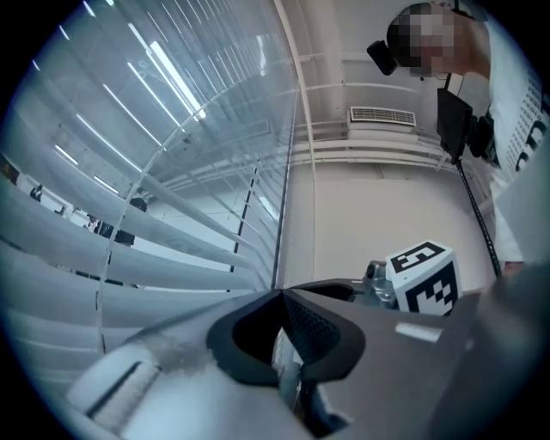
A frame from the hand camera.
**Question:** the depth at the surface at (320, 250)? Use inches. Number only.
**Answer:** 56.5

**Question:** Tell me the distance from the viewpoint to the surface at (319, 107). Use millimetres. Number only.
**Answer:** 1531

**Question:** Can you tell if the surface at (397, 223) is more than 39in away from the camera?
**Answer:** Yep

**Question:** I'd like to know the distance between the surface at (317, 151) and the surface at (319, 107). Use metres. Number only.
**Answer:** 0.784

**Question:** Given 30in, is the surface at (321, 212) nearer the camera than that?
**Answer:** Nope

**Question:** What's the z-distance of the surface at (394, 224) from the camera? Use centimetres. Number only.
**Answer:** 136.5

